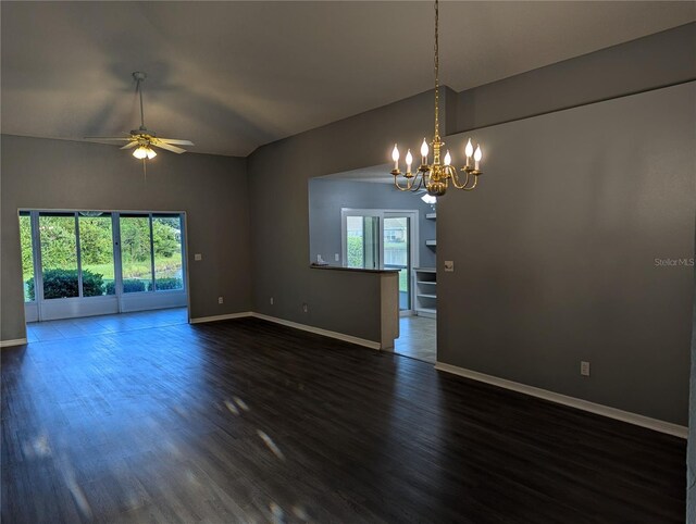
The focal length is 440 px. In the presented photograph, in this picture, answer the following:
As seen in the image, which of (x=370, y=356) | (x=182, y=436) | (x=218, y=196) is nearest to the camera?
(x=182, y=436)

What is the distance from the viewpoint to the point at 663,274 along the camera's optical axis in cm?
342

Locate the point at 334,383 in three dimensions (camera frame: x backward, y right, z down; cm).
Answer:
(-468, -14, 129)

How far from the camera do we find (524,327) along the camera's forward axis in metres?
4.33

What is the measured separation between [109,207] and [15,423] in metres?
4.33

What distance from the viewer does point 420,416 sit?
12.4 feet

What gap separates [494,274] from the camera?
15.0 feet

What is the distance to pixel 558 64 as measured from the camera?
4172mm

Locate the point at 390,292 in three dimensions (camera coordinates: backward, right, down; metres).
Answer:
(-6.10, 0.60, 0.43)

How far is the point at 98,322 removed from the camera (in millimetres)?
8609

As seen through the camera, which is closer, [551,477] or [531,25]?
[551,477]

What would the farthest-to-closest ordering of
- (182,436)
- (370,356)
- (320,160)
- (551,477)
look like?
(320,160)
(370,356)
(182,436)
(551,477)

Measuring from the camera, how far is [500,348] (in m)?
4.54

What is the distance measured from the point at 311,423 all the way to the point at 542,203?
2878mm

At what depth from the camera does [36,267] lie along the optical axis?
8875mm

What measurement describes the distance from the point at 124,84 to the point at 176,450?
4387mm

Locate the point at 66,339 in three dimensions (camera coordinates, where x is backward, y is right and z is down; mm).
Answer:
(-7020, -4483, 1240)

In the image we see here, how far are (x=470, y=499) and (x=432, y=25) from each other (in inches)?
150

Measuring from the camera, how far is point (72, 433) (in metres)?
3.54

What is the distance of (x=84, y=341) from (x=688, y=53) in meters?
8.10

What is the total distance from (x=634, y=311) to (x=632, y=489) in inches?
58.1

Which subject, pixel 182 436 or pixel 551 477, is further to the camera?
pixel 182 436

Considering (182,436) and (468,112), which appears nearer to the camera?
(182,436)
